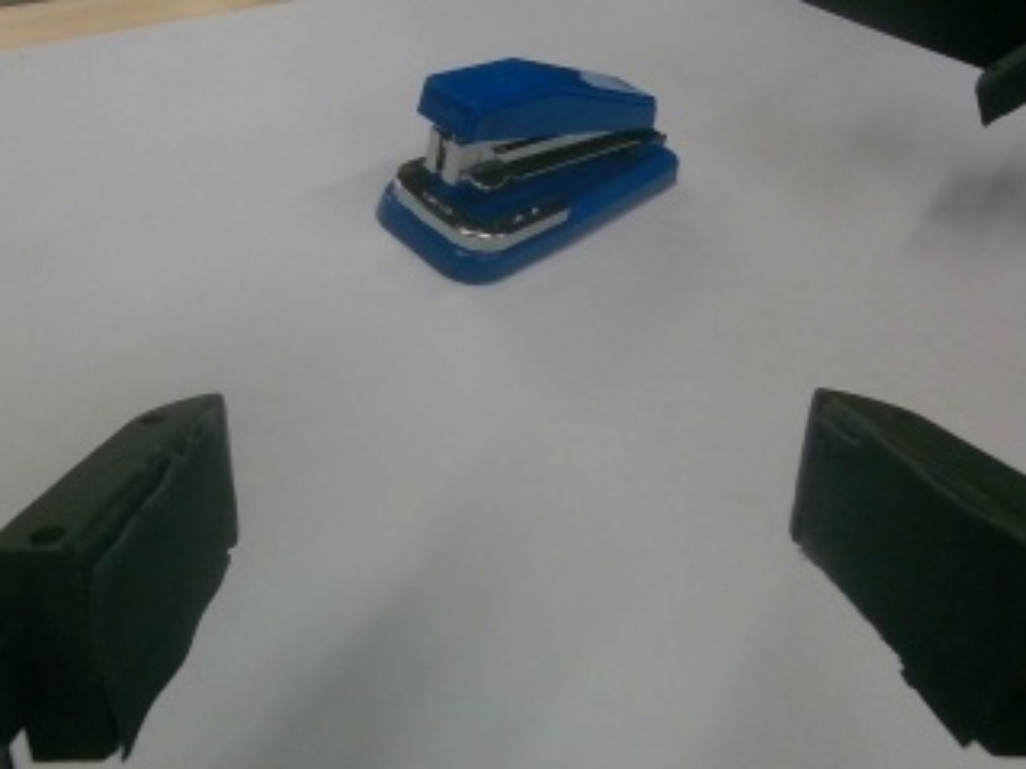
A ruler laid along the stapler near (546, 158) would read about 0.11 metres.
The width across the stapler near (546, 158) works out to 0.07 metres.
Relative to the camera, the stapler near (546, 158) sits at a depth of 0.25 metres.
